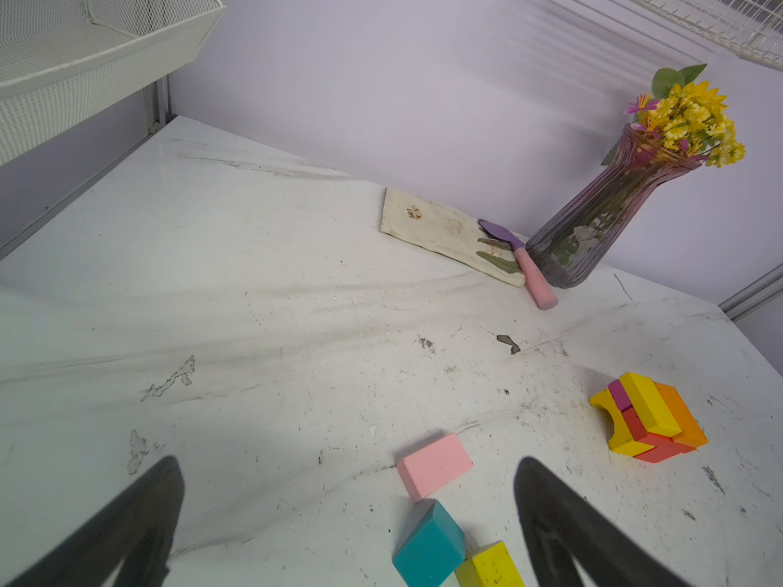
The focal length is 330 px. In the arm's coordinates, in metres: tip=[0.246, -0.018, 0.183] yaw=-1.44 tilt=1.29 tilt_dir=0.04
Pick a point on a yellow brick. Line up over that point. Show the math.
Yellow brick: pixel (493, 557)
Spot straight below the gripper: (270, 580)
Offset right in the image ≈ 0.145 m
Offset up in the image ≈ 0.012 m
Image right, in the arm's axes = (cos(yaw), sin(yaw)) = (cos(-1.44), sin(-1.44)) = (0.130, -0.991)
Image up, in the arm's axes = (-sin(yaw), cos(yaw)) = (0.991, 0.130)
Move = offset right × image right + offset up × image up = 0.145 × (0.130, -0.991) + 0.012 × (0.991, 0.130) = (0.031, -0.142) m
Target = tip + move = (0.246, -0.018) + (0.031, -0.142) = (0.277, -0.160) m
Distance to move = √(0.031² + (-0.142)²) = 0.145 m
Already lined up (within 0.02 m)? 0.145 ≥ 0.02, so no
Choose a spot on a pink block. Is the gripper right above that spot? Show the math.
Pink block: pixel (437, 463)
Spot straight below the gripper: (270, 580)
Offset right in the image ≈ 0.122 m
Offset up in the image ≈ 0.072 m
Image right, in the arm's axes = (cos(yaw), sin(yaw)) = (cos(-1.44), sin(-1.44)) = (0.130, -0.991)
Image up, in the arm's axes = (-sin(yaw), cos(yaw)) = (0.991, 0.130)
Move = offset right × image right + offset up × image up = 0.122 × (0.130, -0.991) + 0.072 × (0.991, 0.130) = (0.087, -0.112) m
Target = tip + move = (0.246, -0.018) + (0.087, -0.112) = (0.333, -0.130) m
Distance to move = √(0.087² + (-0.112)²) = 0.142 m
Lined up (within 0.02 m)? 0.142 ≥ 0.02, so no
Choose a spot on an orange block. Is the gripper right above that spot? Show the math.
Orange block: pixel (691, 437)
Spot straight below the gripper: (270, 580)
Offset right in the image ≈ 0.382 m
Offset up in the image ≈ 0.104 m
Image right, in the arm's axes = (cos(yaw), sin(yaw)) = (cos(-1.44), sin(-1.44)) = (0.130, -0.991)
Image up, in the arm's axes = (-sin(yaw), cos(yaw)) = (0.991, 0.130)
Move = offset right × image right + offset up × image up = 0.382 × (0.130, -0.991) + 0.104 × (0.991, 0.130) = (0.153, -0.365) m
Target = tip + move = (0.246, -0.018) + (0.153, -0.365) = (0.399, -0.383) m
Distance to move = √(0.153² + (-0.365)²) = 0.396 m
Lined up (within 0.02 m)? 0.396 ≥ 0.02, so no
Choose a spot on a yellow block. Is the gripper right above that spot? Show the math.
Yellow block: pixel (652, 410)
Spot straight below the gripper: (270, 580)
Offset right in the image ≈ 0.348 m
Offset up in the image ≈ 0.125 m
Image right, in the arm's axes = (cos(yaw), sin(yaw)) = (cos(-1.44), sin(-1.44)) = (0.130, -0.991)
Image up, in the arm's axes = (-sin(yaw), cos(yaw)) = (0.991, 0.130)
Move = offset right × image right + offset up × image up = 0.348 × (0.130, -0.991) + 0.125 × (0.991, 0.130) = (0.169, -0.329) m
Target = tip + move = (0.246, -0.018) + (0.169, -0.329) = (0.415, -0.347) m
Distance to move = √(0.169² + (-0.329)²) = 0.370 m
Lined up (within 0.02 m)? 0.370 ≥ 0.02, so no
